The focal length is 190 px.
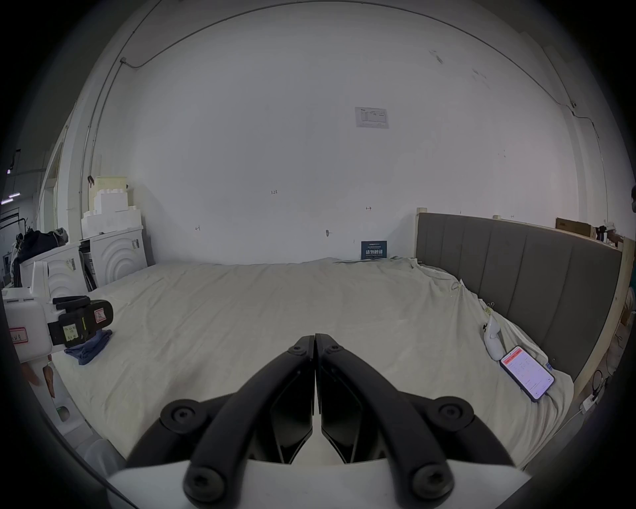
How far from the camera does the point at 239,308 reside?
23.88 inches

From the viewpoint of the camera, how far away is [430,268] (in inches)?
32.26

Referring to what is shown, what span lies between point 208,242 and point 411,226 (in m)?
1.474

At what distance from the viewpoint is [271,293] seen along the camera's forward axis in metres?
0.730

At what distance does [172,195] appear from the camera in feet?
3.896

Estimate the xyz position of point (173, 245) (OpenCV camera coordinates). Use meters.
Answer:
(-1.217, -0.082, 1.283)

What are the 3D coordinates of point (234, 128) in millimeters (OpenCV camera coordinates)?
(-596, -904, 1057)

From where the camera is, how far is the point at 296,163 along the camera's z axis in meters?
1.118

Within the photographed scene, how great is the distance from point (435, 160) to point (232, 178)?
143.1 centimetres

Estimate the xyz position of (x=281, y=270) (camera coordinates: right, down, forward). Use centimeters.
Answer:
(-20.3, 8.5, 101.7)

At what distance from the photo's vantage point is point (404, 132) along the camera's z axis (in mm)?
1027

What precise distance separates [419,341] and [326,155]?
1.121 meters

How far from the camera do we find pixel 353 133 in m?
1.054

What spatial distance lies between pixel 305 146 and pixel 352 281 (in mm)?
894

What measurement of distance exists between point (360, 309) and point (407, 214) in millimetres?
870

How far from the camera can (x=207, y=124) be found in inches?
41.07

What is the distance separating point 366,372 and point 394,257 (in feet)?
3.893

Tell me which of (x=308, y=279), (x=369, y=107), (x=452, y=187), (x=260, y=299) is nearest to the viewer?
(x=260, y=299)

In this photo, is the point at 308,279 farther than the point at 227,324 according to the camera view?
Yes

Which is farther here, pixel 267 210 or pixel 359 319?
pixel 267 210

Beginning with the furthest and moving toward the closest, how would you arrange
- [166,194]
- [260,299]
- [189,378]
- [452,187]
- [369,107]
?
[166,194] → [452,187] → [369,107] → [260,299] → [189,378]

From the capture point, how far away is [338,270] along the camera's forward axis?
98.7cm
